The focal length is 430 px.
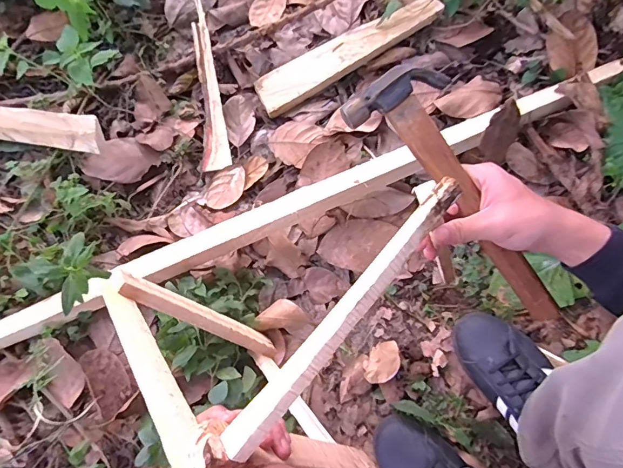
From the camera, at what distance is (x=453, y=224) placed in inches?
15.25

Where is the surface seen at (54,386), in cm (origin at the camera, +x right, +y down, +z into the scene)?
(-35.0, 20.8, 58.0)

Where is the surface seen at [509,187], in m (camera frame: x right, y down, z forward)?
(0.178, -0.041, 0.382)

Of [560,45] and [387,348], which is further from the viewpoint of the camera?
[560,45]

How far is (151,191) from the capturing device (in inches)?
27.53

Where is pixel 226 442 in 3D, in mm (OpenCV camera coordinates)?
(-59, 145, 297)

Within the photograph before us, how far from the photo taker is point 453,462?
542 millimetres

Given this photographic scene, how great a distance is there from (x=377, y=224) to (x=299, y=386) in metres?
0.403

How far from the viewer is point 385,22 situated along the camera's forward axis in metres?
0.720

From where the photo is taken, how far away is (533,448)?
0.464 metres

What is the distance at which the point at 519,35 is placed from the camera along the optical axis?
2.396 ft

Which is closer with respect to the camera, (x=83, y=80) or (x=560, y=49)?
(x=83, y=80)

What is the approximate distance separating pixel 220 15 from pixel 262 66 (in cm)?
12.9

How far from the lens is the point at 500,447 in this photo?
57.7 cm

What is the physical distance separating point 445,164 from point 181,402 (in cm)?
30.5

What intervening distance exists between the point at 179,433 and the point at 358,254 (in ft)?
1.317

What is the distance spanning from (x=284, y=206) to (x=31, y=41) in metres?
0.541

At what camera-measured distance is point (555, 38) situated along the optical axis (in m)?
0.683

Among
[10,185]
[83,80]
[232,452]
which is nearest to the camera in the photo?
[232,452]

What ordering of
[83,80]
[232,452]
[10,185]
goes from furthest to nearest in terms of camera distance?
[10,185] > [83,80] > [232,452]

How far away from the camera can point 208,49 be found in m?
0.727

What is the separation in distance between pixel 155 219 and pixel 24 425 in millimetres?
322

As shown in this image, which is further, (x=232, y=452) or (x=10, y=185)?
(x=10, y=185)
